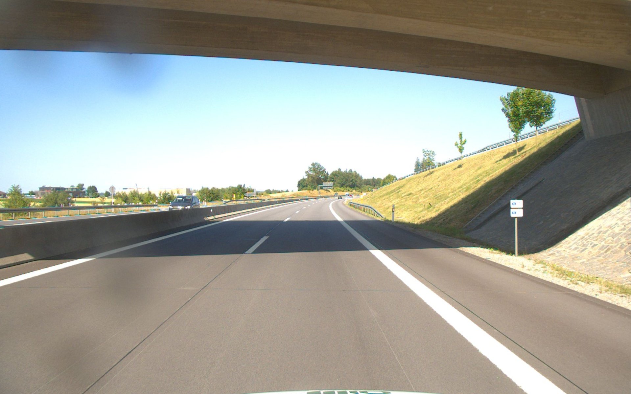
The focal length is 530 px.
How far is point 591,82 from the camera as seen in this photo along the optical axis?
26.6 metres

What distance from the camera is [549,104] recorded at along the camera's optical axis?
159ft

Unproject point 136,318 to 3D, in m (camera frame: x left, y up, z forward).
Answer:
(2.32, -1.49, 6.67)

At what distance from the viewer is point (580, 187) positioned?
22645mm

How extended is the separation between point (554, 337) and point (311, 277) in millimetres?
5066

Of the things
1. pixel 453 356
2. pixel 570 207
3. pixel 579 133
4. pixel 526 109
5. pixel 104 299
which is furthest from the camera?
pixel 526 109

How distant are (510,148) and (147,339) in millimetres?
66380

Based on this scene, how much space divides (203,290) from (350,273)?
10.7ft

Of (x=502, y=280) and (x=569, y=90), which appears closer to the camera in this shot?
(x=502, y=280)

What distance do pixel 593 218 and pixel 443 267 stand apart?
9.60 metres

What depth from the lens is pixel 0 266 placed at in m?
10.6

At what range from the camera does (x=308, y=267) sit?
11474 mm

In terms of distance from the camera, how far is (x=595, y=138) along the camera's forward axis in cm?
2912

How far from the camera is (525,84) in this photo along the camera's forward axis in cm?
2602

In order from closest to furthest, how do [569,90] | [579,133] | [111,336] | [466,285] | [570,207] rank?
[111,336]
[466,285]
[570,207]
[569,90]
[579,133]

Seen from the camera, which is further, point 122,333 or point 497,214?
point 497,214

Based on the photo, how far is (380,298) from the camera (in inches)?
326

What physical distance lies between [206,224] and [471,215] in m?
14.9

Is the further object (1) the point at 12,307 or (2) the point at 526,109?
(2) the point at 526,109

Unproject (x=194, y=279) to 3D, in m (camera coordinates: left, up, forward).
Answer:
(2.29, -1.49, 9.61)

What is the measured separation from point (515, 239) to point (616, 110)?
1002cm

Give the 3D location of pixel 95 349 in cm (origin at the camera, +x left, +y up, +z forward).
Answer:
(224, -148, 528)

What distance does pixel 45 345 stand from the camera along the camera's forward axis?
5395 millimetres
